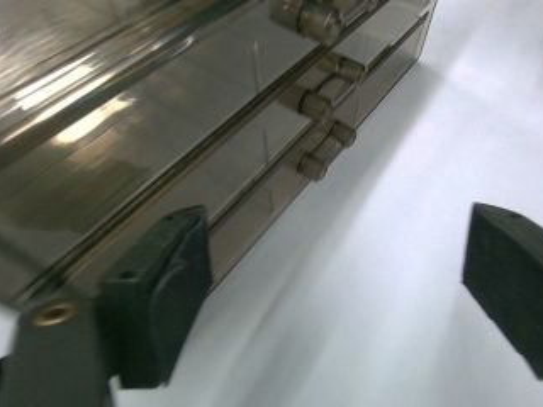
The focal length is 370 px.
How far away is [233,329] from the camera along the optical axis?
0.14 metres

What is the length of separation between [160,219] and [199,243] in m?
0.01

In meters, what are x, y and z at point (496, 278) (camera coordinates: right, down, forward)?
(0.049, 0.017, 0.077)

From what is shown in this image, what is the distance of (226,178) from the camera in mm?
105

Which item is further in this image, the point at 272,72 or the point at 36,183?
the point at 272,72

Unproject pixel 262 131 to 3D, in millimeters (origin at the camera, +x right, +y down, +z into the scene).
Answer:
(-3, -21, 110)

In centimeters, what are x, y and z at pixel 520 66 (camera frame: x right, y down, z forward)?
(16.3, -9.0, 22.7)

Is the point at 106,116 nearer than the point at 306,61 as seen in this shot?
Yes

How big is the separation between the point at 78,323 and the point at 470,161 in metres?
0.19

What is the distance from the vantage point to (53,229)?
0.227ft

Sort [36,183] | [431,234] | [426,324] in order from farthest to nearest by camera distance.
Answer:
1. [431,234]
2. [426,324]
3. [36,183]

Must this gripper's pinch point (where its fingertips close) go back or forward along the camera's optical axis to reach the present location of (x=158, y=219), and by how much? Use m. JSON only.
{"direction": "back", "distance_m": 0.024}

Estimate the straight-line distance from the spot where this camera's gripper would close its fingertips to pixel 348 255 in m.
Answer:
0.05

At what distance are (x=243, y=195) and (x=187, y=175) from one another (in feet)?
0.12

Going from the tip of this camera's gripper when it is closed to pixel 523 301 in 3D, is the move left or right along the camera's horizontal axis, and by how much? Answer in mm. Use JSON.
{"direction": "right", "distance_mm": 31}

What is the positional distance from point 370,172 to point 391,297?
0.213ft

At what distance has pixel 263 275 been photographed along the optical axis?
0.16 metres

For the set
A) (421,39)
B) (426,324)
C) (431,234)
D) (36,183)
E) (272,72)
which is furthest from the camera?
(421,39)

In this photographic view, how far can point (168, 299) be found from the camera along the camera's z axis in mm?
70

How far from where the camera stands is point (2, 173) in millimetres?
58

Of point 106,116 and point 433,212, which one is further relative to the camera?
point 433,212

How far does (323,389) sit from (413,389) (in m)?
0.03

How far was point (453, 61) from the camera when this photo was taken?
0.23 m

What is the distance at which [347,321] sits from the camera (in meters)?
0.14

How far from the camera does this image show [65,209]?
6.9cm

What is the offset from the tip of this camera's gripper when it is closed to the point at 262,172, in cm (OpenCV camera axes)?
(-2.2, -1.8, 1.6)

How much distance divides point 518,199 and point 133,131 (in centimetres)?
18.0
